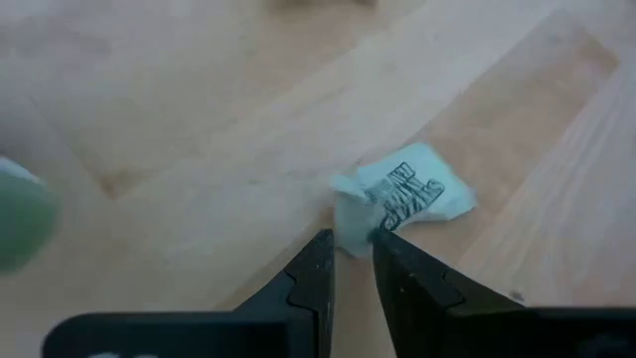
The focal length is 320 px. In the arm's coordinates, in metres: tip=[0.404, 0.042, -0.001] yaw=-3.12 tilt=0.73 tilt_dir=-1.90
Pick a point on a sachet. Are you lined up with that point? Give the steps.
Sachet: pixel (403, 197)
Spot straight below the gripper: (350, 238)
Gap right in the image: about 0.019 m
Gap up in the image: about 0.015 m
Image right, in the arm's axes = (cos(yaw), sin(yaw)) = (cos(-3.12), sin(-3.12)) = (-1.000, -0.022)
Image up, in the arm's axes = (-sin(yaw), cos(yaw)) = (0.022, -1.000)
Move = gap right * image right + gap up * image up = 0.019 * (-1.000, -0.022) + 0.015 * (0.022, -1.000) = (-0.019, -0.015) m
Target = tip + move = (0.404, 0.042) + (-0.019, -0.015) = (0.385, 0.027) m
Length of the move = sqrt((-0.019)^2 + (-0.015)^2) = 0.024 m
Lined up (within 0.02 m)? 0.024 >= 0.02, so no
